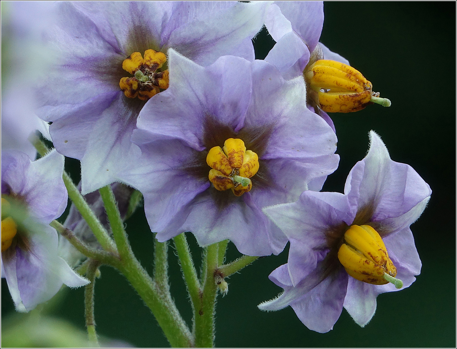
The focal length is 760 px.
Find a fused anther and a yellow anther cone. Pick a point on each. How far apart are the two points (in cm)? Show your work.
Fused anther: pixel (144, 75), depth: about 9.8 cm
Yellow anther cone: pixel (340, 86), depth: about 10.5 cm
Difference in the image plane: about 2.6 cm
Depth difference = 10.5 - 9.8 = 0.7 cm
Total distance = sqrt(difference in the image plane^2 + depth difference^2) = sqrt(2.6^2 + 0.7^2) = 2.7 cm
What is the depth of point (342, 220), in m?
0.099
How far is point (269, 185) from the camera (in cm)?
9.8
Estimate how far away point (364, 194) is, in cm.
9.9
